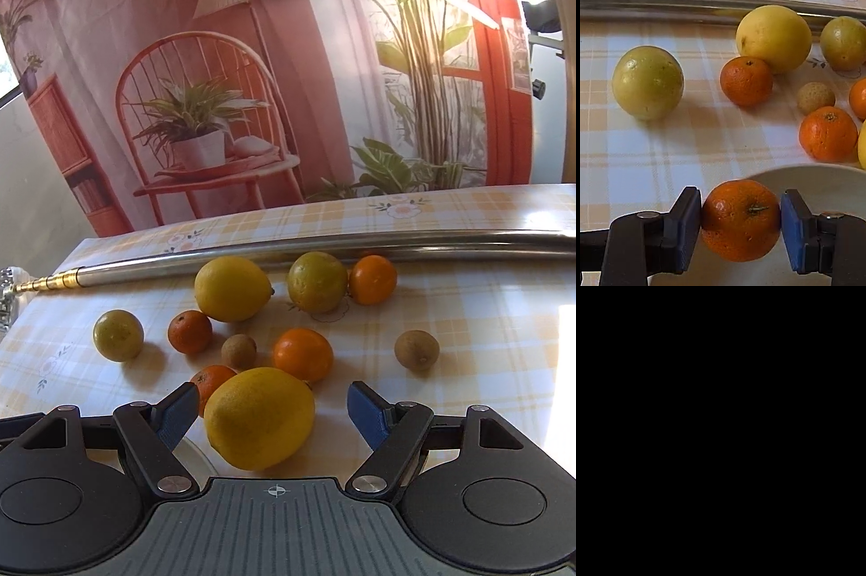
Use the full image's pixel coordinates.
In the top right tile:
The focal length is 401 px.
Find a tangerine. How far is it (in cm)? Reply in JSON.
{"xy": [740, 222], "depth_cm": 13.5}
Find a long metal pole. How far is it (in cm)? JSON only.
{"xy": [666, 6], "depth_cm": 33.4}
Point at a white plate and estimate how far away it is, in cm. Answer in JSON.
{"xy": [858, 186], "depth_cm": 22.6}
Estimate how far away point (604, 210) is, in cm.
20.6
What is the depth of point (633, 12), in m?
0.329
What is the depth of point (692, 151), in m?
0.251
